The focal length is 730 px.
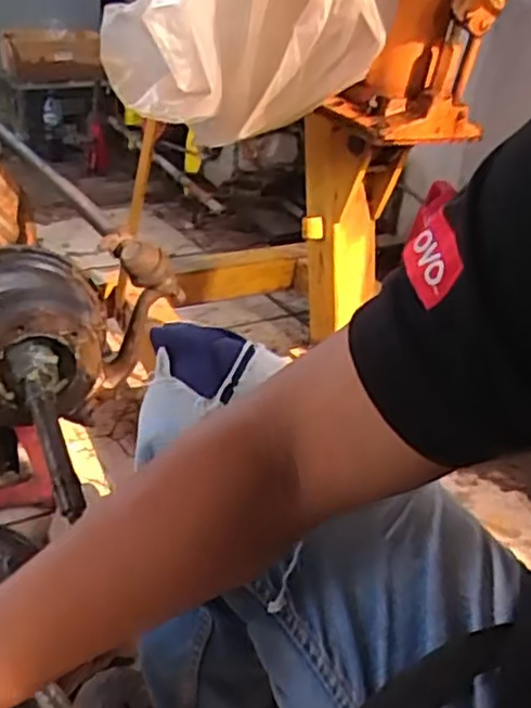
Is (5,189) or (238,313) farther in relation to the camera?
(238,313)

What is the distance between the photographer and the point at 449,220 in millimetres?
308

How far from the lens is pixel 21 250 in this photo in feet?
2.518

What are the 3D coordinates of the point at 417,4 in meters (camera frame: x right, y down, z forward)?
(0.164, -0.382, 0.835)

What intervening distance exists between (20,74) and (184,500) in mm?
2507

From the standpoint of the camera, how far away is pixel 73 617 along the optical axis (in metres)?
0.345

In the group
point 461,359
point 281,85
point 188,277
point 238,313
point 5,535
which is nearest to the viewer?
point 461,359

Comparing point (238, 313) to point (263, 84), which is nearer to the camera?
point (263, 84)

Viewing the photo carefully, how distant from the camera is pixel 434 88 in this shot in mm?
868

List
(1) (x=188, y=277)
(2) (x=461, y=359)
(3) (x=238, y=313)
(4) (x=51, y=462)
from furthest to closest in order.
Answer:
1. (3) (x=238, y=313)
2. (1) (x=188, y=277)
3. (4) (x=51, y=462)
4. (2) (x=461, y=359)

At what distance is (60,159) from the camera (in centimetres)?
248.5

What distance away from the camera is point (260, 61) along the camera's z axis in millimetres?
783

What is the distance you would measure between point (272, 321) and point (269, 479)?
1273 millimetres

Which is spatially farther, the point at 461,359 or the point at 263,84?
the point at 263,84

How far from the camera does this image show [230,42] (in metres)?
0.799

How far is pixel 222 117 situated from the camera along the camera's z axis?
84.6 cm

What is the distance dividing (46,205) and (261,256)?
0.913 m

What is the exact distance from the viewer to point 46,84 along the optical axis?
2497 millimetres

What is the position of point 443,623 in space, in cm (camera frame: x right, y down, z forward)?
(10.1, 15.6, 42.2)

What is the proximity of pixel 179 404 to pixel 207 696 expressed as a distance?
8.94 inches

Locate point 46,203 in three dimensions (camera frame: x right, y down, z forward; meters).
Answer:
(-0.640, -0.435, 2.075)

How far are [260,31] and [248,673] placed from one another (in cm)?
60.3

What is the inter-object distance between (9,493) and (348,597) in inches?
26.64
